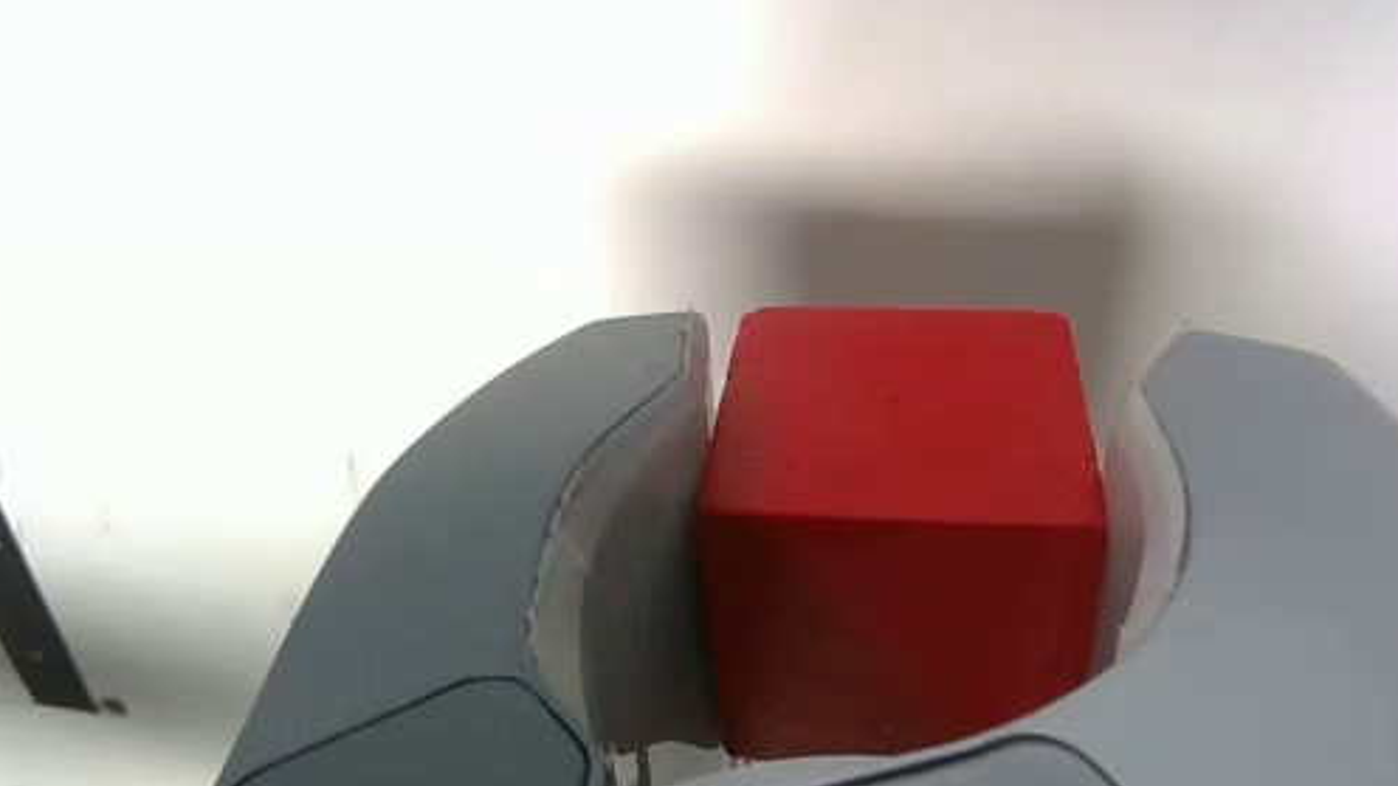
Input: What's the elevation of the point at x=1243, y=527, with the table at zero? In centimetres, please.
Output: About 11.1 cm.
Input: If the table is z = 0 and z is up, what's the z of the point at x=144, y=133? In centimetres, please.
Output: About 0.0 cm.
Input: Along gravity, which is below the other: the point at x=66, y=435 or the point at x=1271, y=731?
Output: The point at x=66, y=435.
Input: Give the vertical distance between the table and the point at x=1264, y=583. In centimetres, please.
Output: About 11.7 cm.
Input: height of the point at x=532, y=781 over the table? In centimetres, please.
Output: About 13.1 cm.
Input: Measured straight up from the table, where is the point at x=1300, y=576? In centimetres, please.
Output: About 11.6 cm.
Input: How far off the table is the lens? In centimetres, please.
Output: About 16.9 cm.
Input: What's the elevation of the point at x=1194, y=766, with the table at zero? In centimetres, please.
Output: About 13.2 cm.
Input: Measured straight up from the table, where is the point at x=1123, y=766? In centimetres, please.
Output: About 13.2 cm.
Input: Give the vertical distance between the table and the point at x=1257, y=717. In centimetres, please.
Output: About 12.8 cm.
